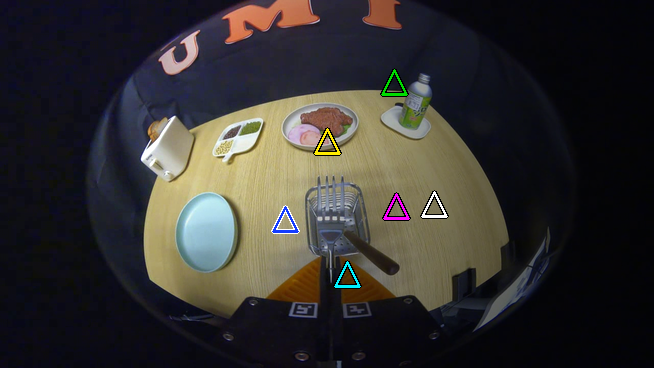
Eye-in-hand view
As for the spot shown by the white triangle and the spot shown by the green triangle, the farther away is the spot shown by the green triangle.
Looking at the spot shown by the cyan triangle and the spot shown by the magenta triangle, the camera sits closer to the spot shown by the cyan triangle.
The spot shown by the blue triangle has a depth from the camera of 0.31 metres.
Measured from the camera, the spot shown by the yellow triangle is 0.38 metres away.
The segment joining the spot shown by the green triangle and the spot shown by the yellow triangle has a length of 0.47 metres.
